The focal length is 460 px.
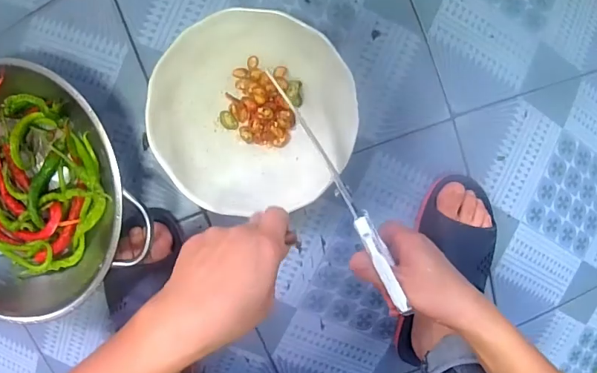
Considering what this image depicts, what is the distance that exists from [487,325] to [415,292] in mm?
66

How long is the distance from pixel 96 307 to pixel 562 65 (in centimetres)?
68.0

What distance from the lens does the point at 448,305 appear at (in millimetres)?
345

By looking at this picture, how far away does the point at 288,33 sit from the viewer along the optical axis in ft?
1.363

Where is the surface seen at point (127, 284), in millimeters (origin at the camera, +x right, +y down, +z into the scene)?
(-193, 109, 483)

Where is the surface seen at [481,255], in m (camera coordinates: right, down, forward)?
(0.215, 0.076, 0.502)

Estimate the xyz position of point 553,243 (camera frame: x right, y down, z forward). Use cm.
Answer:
(35.0, 6.8, 55.3)

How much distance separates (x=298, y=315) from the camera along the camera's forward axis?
1.795ft

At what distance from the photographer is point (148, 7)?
465 millimetres

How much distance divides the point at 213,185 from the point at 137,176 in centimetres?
11.0

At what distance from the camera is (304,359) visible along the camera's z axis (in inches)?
22.03

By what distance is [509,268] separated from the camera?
556 mm

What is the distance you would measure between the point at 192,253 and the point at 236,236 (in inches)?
1.32

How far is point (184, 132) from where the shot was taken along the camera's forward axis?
45.4 centimetres

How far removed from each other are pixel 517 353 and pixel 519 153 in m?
0.281

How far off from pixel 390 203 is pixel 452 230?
0.078 m

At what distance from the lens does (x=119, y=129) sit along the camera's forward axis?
492mm

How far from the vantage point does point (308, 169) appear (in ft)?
1.516
